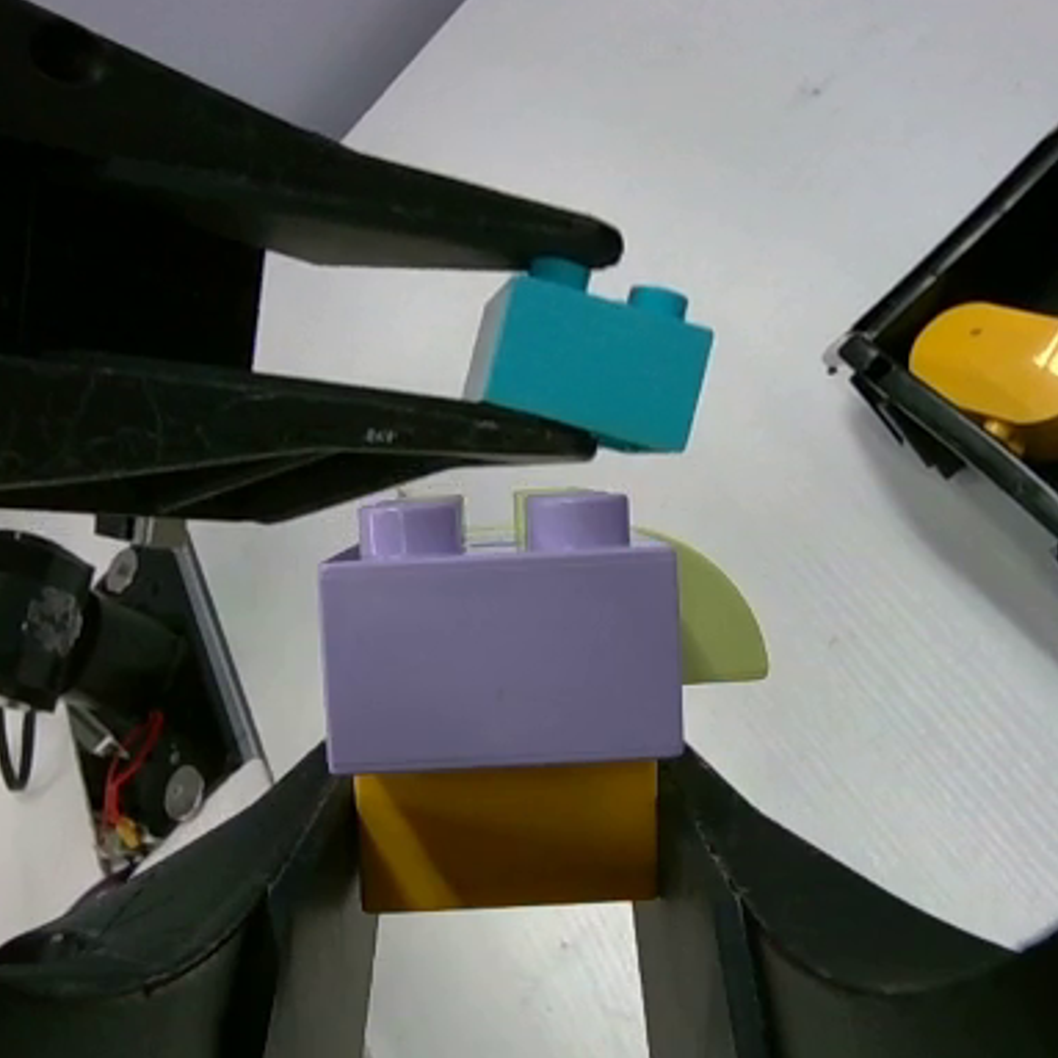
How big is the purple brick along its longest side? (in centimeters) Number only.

3.2

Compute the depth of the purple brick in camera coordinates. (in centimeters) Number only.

9.7

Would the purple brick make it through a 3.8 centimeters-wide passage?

yes

